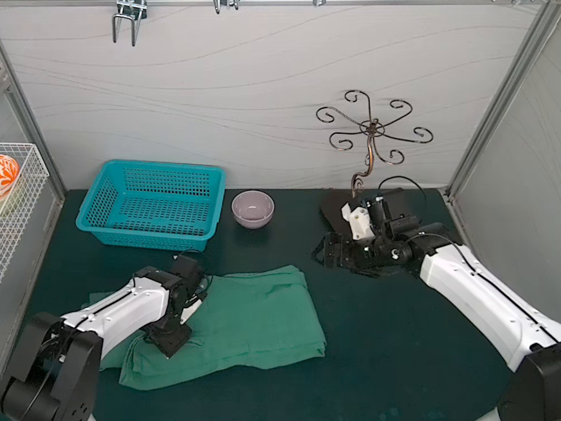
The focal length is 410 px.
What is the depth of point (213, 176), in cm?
115.2
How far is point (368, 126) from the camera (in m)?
0.919
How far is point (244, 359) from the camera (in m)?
0.877
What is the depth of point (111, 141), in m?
1.114
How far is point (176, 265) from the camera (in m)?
0.777
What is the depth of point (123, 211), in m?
1.179
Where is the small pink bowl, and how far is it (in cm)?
(252, 209), 114.5 cm
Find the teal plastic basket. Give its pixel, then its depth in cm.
(183, 200), 120.1 cm
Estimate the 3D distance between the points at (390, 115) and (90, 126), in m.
0.762
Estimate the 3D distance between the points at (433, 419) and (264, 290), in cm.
43.5
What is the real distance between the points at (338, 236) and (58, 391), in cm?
51.8
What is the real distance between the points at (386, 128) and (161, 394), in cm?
75.4
